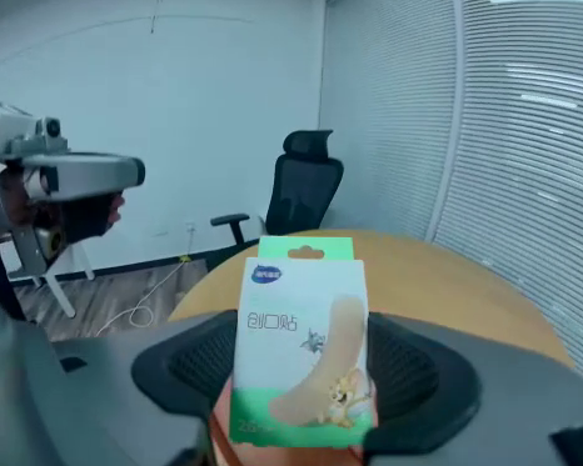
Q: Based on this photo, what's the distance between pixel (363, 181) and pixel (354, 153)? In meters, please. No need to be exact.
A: 0.21 m
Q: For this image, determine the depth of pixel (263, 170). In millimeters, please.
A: 1679 mm
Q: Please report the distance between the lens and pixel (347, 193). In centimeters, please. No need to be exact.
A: 132 cm
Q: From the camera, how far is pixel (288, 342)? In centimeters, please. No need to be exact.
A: 8 cm
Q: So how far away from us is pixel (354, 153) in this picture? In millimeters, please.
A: 1164 mm
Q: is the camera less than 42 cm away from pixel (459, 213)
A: no
